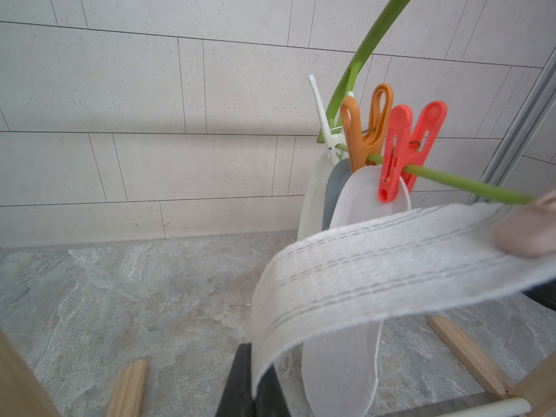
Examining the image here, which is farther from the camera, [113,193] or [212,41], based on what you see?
[113,193]

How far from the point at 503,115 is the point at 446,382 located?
22.14 inches

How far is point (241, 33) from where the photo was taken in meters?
0.368

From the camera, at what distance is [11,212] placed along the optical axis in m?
0.370

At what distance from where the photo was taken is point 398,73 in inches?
18.46

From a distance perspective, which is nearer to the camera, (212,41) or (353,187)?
(353,187)

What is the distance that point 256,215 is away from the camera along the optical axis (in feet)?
1.692

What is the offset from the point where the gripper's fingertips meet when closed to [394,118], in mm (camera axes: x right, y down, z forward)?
(74, -101, 48)

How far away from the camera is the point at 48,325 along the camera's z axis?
273 millimetres

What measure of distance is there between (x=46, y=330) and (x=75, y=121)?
0.293 m

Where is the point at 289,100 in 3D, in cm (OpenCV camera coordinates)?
(1.8, -18.1, 43.1)

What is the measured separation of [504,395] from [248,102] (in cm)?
50.0

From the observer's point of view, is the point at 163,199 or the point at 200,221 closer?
the point at 163,199

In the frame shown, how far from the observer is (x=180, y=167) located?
0.425 meters

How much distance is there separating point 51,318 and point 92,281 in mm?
68

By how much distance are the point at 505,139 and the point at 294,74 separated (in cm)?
53.6

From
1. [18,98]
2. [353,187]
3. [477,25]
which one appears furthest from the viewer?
[477,25]

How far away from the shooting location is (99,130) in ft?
1.187

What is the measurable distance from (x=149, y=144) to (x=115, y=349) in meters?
0.299

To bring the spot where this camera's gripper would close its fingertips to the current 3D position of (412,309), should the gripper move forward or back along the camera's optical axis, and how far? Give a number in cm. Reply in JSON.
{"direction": "back", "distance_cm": 2.2}

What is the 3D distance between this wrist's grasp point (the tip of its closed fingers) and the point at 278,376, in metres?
0.217

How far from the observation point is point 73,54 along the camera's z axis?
1.034 feet

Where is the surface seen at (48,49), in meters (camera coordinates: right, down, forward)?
(-0.324, -0.212, 0.305)

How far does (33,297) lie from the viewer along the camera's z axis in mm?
303

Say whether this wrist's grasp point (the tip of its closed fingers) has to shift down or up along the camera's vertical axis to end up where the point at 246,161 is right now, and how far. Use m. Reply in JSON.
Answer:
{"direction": "up", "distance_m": 0.139}

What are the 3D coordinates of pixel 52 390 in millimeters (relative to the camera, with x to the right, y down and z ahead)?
(-243, 183, 218)

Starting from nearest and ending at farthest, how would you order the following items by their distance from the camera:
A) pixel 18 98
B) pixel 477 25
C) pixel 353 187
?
pixel 353 187 < pixel 18 98 < pixel 477 25
